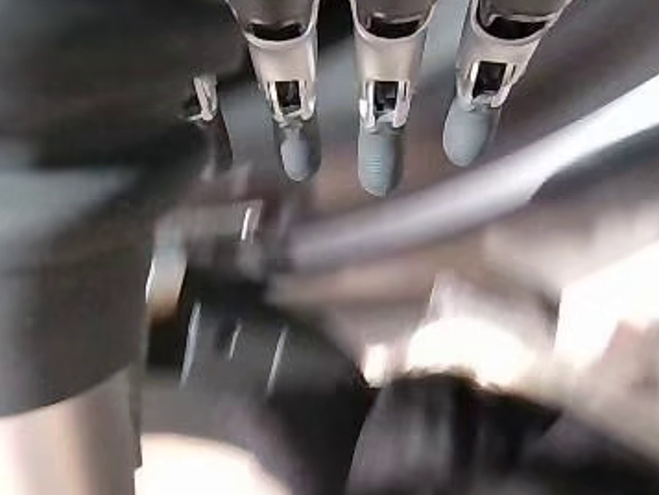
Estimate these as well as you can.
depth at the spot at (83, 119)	5.2 centimetres
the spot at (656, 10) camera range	20.1 centimetres
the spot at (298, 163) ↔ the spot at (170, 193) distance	10.6 centimetres
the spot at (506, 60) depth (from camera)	13.3 centimetres
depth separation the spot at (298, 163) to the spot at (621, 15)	3.9 centimetres
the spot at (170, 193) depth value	6.1 centimetres
